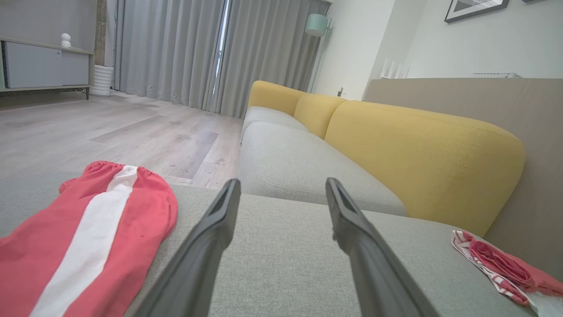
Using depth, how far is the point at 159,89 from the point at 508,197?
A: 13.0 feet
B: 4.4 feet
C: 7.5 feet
A: 13.0 feet
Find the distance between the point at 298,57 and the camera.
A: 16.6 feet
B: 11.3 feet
B: 11.3 feet
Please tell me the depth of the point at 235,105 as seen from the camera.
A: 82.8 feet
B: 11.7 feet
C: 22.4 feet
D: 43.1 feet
B: 11.7 feet
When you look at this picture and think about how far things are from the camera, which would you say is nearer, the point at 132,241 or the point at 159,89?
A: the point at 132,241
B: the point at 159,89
A: the point at 132,241
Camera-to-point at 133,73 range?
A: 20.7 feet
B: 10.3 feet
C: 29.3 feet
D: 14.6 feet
B: 10.3 feet
